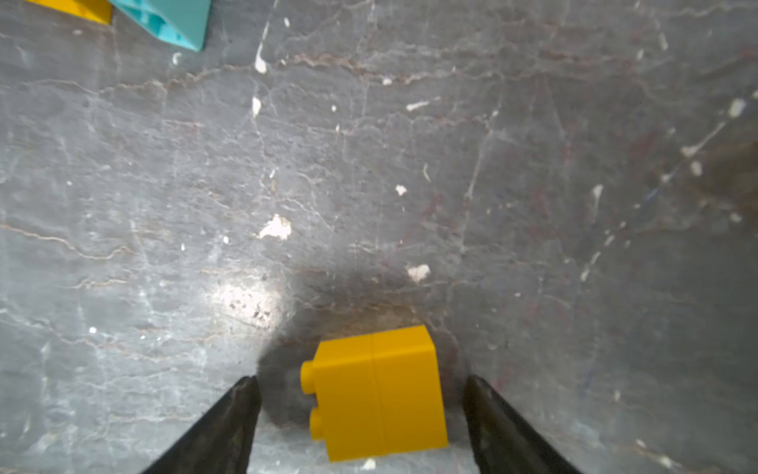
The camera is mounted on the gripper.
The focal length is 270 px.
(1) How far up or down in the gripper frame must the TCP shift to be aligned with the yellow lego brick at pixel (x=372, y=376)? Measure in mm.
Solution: Up 17 mm.
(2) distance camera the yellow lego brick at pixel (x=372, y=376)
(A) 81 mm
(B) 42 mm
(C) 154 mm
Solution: A
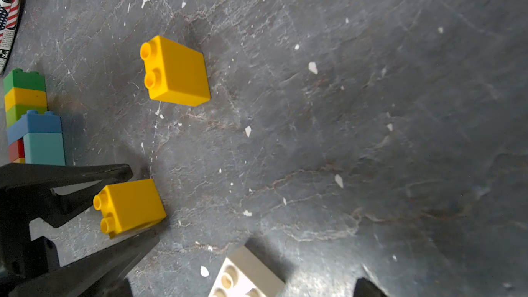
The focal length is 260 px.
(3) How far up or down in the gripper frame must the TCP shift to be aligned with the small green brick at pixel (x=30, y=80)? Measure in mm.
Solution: Up 15 mm.
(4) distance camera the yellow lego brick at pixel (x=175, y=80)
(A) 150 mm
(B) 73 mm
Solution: A
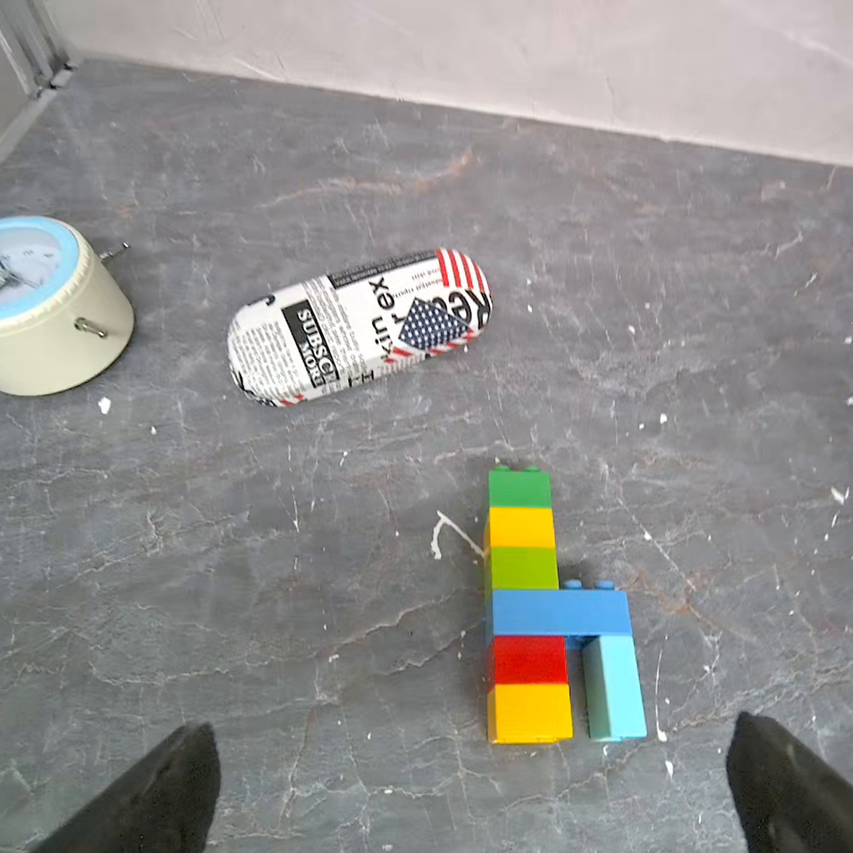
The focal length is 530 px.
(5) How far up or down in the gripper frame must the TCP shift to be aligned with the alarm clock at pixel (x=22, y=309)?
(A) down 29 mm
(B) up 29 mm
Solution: B
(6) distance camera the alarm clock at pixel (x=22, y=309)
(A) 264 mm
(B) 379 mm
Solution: A
